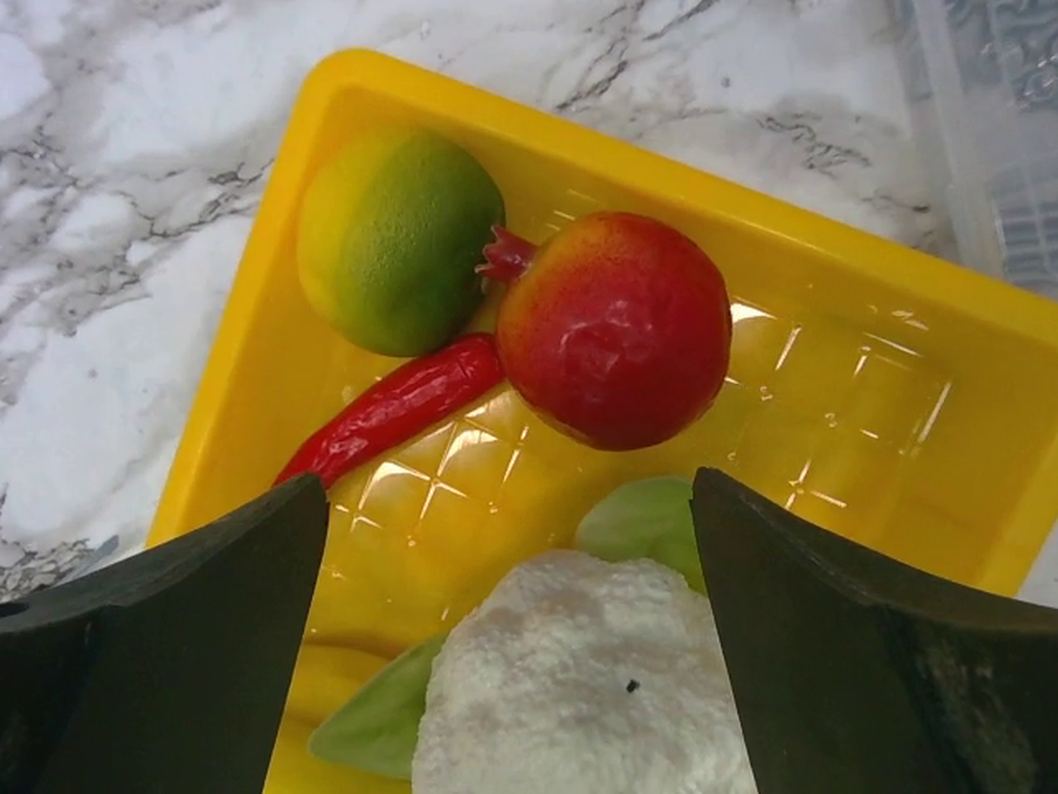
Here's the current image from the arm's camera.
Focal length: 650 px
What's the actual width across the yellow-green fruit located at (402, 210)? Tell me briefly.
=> Something like 5.6 centimetres.
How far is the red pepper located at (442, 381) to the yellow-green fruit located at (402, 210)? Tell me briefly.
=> Roughly 6.2 centimetres.
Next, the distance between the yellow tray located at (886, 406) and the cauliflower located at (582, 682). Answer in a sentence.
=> They're about 14.6 centimetres apart.
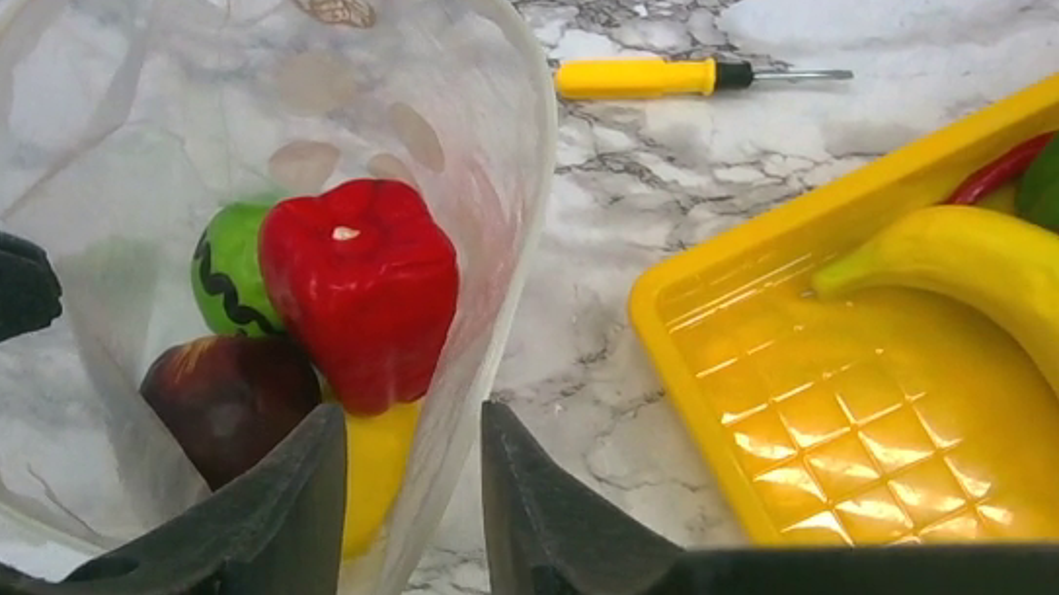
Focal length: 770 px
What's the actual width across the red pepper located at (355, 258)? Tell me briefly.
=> Something like 6.5 centimetres.
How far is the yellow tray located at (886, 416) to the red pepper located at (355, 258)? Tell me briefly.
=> Roughly 26.0 centimetres.
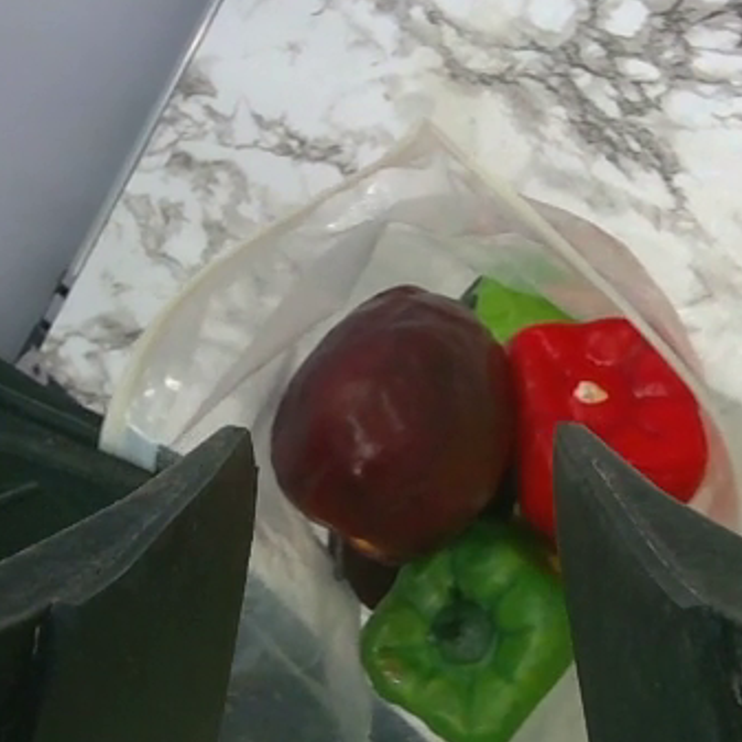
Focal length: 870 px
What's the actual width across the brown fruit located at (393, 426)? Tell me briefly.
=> Something like 7.2 centimetres.
